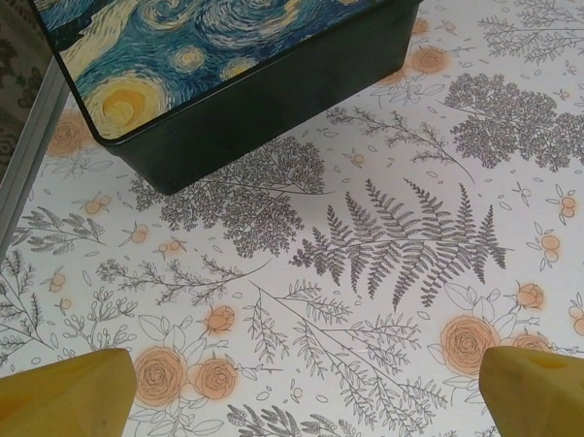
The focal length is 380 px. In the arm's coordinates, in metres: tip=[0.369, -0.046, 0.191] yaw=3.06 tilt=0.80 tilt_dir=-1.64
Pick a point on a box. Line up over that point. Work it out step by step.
Box: at (188, 78)
Spot straight below the gripper: (322, 362)
Offset right in the image ≈ -0.080 m
Offset up in the image ≈ 0.164 m
Image right, in the arm's axes = (cos(yaw), sin(yaw)) = (cos(3.06), sin(3.06)) = (-0.997, 0.082)
Image up, in the arm's axes = (-sin(yaw), cos(yaw)) = (-0.082, -0.997)
Move = offset right × image right + offset up × image up = -0.080 × (-0.997, 0.082) + 0.164 × (-0.082, -0.997) = (0.066, -0.170) m
New position = tip + move = (0.369, -0.046) + (0.066, -0.170) = (0.435, -0.216) m
Length of the move = √(0.066² + (-0.170)²) = 0.182 m
Lined up already (within 0.02 m)? 0.182 ≥ 0.02, so no
